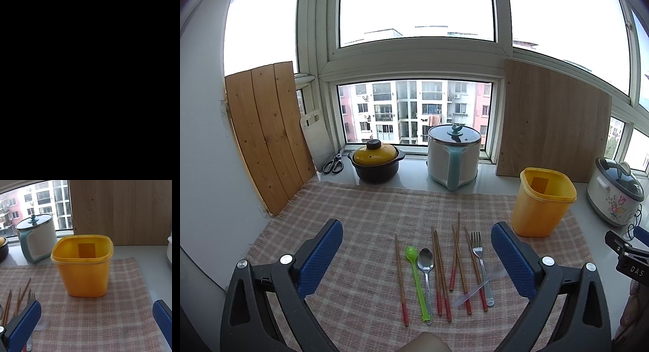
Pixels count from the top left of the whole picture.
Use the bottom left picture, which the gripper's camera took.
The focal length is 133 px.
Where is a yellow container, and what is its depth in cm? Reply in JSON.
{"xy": [84, 265], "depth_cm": 28.0}
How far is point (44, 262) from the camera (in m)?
0.510
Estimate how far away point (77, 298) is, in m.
0.364
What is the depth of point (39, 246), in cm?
48.2
